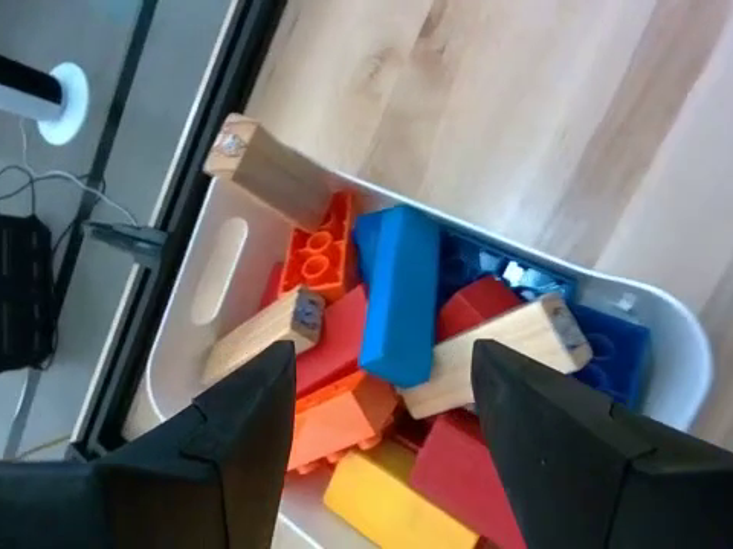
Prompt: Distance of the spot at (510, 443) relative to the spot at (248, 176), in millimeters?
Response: Approximately 142 mm.

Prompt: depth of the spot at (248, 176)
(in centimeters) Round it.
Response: Maybe 19 cm.

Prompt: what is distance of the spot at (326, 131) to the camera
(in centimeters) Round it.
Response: That's 29 cm.

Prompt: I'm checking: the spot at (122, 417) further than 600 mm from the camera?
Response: no

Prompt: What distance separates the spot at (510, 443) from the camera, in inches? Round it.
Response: 3 in or so.

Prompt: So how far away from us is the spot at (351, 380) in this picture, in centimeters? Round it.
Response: The camera is 19 cm from the spot at (351, 380).

